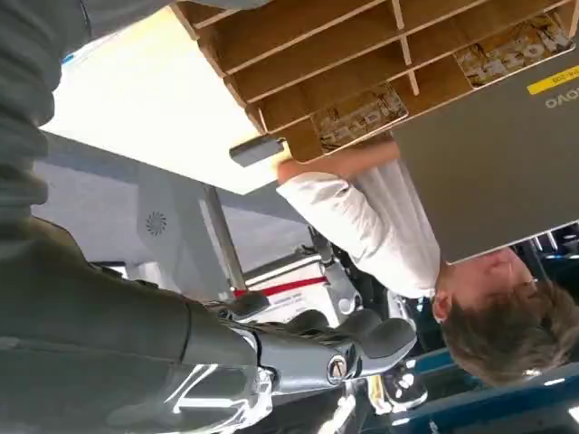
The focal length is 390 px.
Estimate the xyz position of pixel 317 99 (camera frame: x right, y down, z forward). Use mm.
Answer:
(19, -75, 249)

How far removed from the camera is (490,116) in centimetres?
38.5

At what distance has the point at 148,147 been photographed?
0.468 meters

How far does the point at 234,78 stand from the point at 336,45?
0.063 metres

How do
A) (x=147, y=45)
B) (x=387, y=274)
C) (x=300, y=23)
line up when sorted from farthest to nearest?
1. (x=387, y=274)
2. (x=147, y=45)
3. (x=300, y=23)

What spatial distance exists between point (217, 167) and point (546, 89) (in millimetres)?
425

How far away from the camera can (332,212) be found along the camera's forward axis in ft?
2.148

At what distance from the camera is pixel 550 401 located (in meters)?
2.968

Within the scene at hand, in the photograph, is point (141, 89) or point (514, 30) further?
point (141, 89)

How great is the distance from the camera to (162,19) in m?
0.294

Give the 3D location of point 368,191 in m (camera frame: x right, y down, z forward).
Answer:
(0.146, -0.047, 0.710)

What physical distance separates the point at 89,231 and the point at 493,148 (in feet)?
9.501

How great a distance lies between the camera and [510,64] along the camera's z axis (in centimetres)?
20.4

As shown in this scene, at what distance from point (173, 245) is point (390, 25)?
1.368 m

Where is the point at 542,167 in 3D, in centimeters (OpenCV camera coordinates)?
(23.5, -4.6, 34.8)

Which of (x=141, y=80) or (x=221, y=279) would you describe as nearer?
(x=141, y=80)

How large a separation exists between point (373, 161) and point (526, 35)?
48.3 centimetres

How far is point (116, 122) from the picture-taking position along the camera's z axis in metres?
0.400

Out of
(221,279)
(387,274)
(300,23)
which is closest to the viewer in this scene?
(300,23)

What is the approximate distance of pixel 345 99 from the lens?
0.243 meters

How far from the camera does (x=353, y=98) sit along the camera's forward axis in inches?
9.51

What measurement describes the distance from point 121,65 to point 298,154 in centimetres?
17.1
